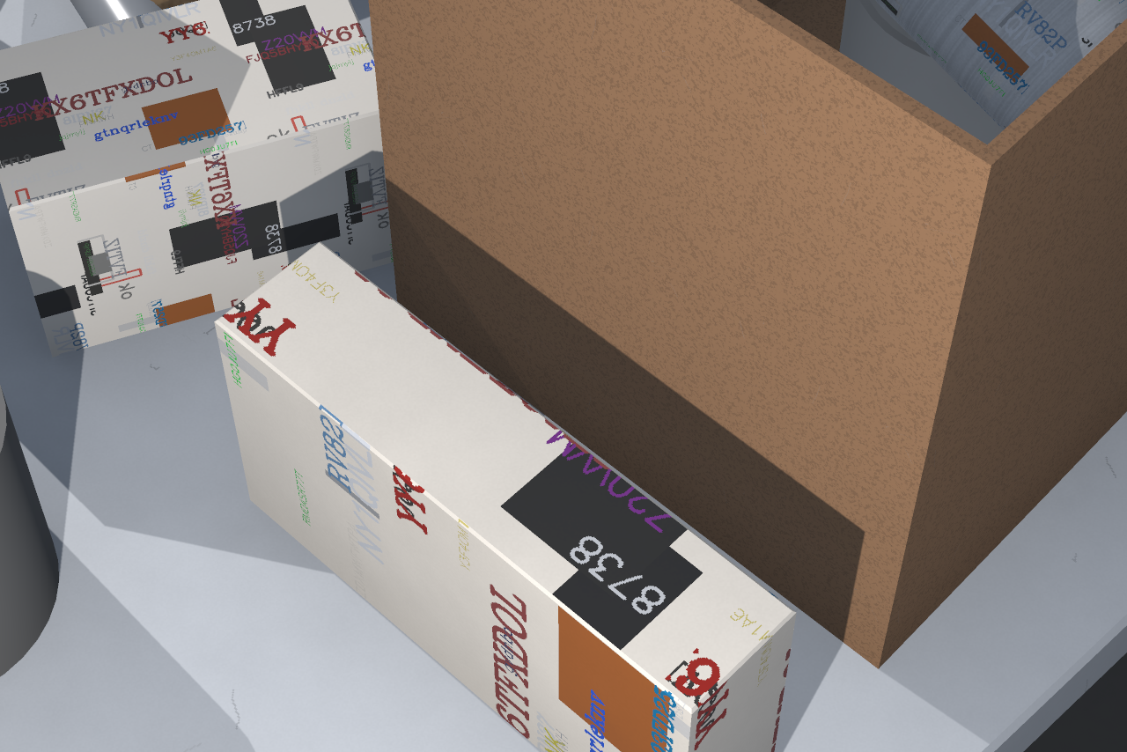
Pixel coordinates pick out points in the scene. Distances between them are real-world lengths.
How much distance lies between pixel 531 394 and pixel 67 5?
247mm

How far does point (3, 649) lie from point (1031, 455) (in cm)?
30.2

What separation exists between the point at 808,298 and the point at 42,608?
251 mm

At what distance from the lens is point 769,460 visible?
25.09 inches

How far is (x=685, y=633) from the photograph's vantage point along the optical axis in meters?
0.57

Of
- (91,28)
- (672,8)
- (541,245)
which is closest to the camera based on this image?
(672,8)

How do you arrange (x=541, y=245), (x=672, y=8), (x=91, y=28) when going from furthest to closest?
(x=91, y=28) > (x=541, y=245) > (x=672, y=8)

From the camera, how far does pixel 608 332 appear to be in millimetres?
658

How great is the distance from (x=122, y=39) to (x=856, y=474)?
0.28 m

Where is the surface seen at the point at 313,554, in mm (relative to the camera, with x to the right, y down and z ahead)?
(-76, 54, 691)

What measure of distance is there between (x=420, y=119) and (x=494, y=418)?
102mm

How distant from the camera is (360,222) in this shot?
0.74m

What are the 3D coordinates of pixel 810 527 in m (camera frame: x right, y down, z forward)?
(0.070, 0.043, 0.644)

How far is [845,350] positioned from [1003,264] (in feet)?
0.18

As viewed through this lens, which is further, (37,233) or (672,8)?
(37,233)

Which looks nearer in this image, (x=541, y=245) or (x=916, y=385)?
(x=916, y=385)

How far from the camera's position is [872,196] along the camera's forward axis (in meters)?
0.53

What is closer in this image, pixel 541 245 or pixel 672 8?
pixel 672 8

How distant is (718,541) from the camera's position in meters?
0.69

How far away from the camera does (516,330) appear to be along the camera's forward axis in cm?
69.9

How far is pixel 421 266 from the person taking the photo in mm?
719

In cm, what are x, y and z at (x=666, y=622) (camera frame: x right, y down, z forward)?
(2.6, 6.2, 57.2)

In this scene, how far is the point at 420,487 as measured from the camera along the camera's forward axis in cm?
59.6
